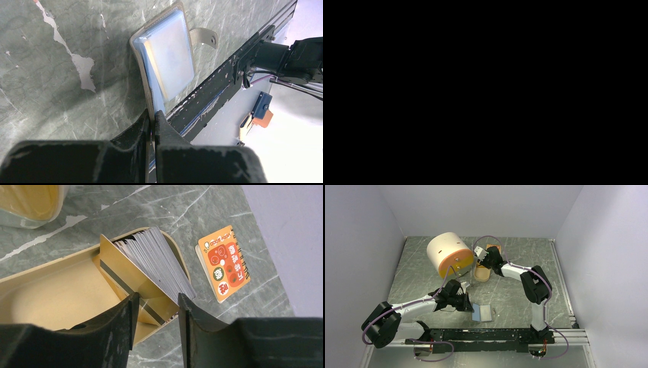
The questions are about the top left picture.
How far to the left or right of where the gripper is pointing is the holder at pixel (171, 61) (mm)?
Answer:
Right 18 mm.
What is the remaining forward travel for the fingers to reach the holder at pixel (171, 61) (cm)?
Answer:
7.2 cm.
